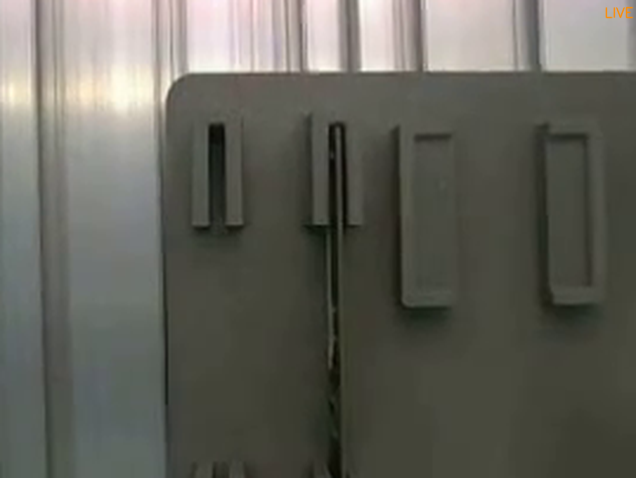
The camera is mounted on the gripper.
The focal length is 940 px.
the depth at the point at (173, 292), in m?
0.299 m
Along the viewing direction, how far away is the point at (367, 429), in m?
0.304 m
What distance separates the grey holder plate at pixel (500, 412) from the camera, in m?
0.308 m
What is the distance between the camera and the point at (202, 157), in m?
0.277 m
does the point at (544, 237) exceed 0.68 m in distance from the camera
no
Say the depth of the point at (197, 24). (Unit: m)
0.305 m
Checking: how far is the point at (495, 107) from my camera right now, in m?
0.306 m
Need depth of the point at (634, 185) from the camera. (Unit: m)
0.311 m
